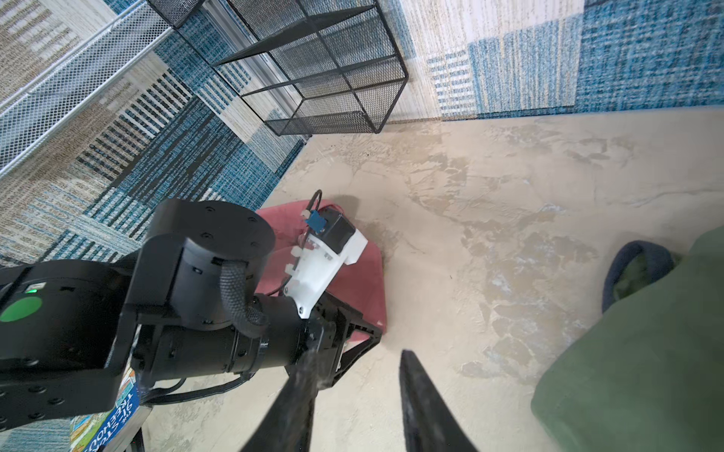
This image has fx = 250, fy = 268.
From the camera's point of view, which is nearer: point (x=410, y=165) or point (x=653, y=336)?
Point (x=653, y=336) is closest.
distance camera point (x=509, y=411)
Its depth is about 22.1 cm.
In three-dimensional space, how far apart are point (x=410, y=165) and point (x=545, y=141)?
19.3 cm
From where this photo was taken, how far away is point (x=566, y=41)?
Around 30.9 cm.
Relative to the camera, is point (x=545, y=141) nearer than point (x=576, y=202)?
no
Say the depth of point (x=459, y=29).
About 36.0 cm from the camera.
Judging from the image, how far is point (x=459, y=29) from point (x=576, y=202)?
Estimated: 26.7 cm.
